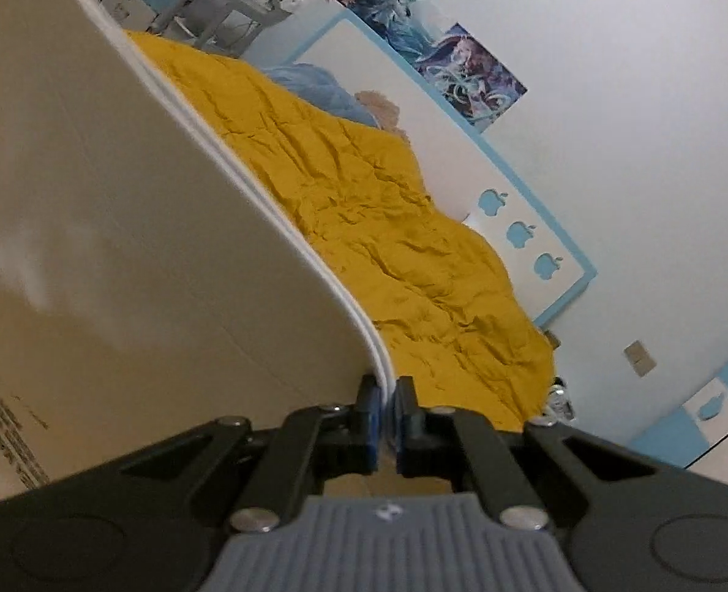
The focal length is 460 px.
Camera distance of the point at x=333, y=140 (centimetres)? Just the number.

134.1

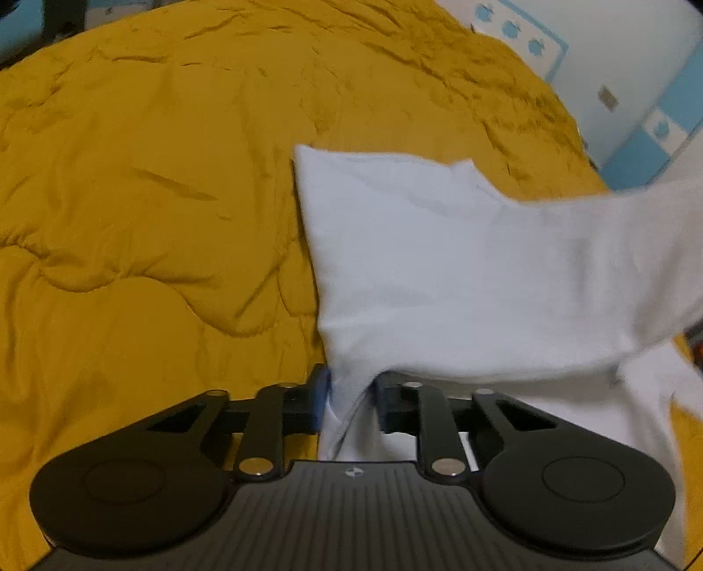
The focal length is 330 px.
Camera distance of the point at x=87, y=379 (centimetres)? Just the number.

11.3

